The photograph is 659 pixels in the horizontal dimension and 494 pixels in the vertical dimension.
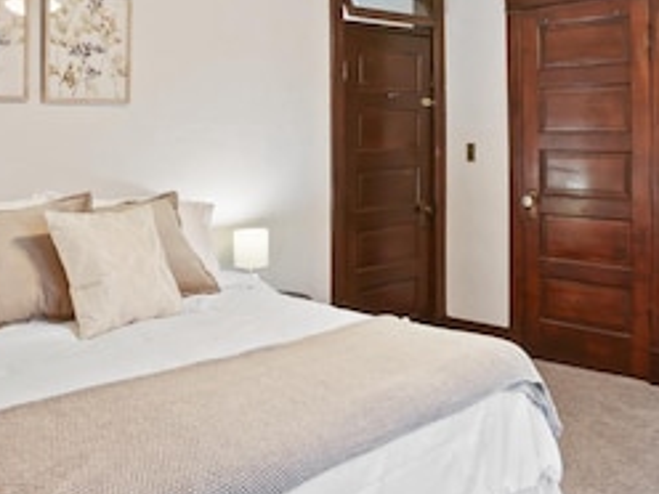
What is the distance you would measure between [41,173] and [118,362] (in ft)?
4.64

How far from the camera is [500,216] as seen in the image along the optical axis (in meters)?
4.68

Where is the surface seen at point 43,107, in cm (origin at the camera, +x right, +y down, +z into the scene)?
(-124, -62, 324)

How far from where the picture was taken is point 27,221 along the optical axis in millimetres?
2740

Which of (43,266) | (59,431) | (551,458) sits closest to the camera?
(59,431)

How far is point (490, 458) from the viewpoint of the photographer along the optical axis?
2063 mm

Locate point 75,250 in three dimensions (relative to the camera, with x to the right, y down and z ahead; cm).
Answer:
(-86, 0, 259)

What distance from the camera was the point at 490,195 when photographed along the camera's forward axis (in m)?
4.72

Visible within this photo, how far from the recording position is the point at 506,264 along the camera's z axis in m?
4.69

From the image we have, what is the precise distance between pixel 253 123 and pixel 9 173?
1.30 meters

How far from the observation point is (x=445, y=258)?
4984 mm

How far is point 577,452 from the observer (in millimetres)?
3247

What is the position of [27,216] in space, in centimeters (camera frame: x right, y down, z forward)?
(-109, -12, 276)

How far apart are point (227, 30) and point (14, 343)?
2080 millimetres

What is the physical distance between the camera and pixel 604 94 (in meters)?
4.06

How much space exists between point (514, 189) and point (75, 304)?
113 inches

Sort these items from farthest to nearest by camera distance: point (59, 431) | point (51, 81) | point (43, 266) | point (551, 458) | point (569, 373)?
point (569, 373) → point (51, 81) → point (43, 266) → point (551, 458) → point (59, 431)

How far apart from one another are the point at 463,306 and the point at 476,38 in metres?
1.73

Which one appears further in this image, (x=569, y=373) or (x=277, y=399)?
(x=569, y=373)

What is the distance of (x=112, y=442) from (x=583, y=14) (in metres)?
3.55

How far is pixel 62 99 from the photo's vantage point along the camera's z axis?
3285mm

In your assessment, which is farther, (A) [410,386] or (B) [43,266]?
(B) [43,266]
